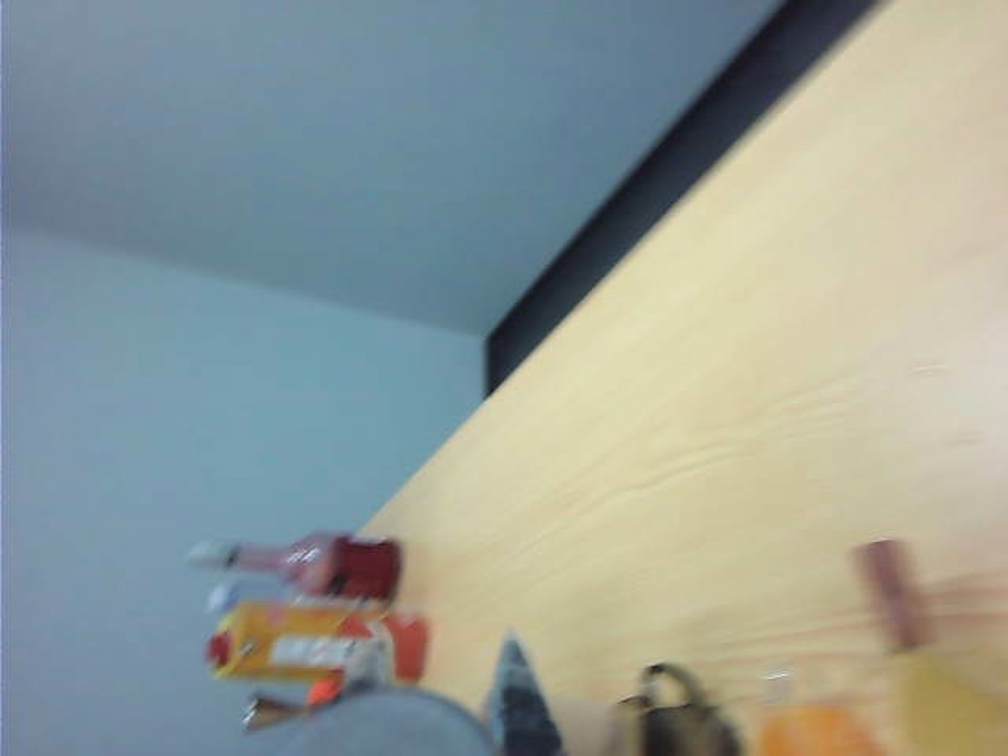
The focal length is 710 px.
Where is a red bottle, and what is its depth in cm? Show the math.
Pixel: (348, 566)
Edges: (190, 555), (400, 569)
Size in the image = sqrt((400 - 190)**2 + (569 - 555)**2) = 210 px
Actual size ~ 28.5 cm
Distance = focal length * actual size / size in the image = 710 * 28.5 / 210 = 96.4 cm
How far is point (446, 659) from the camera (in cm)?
84.8
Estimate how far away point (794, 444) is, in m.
0.427
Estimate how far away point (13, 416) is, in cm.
200.2
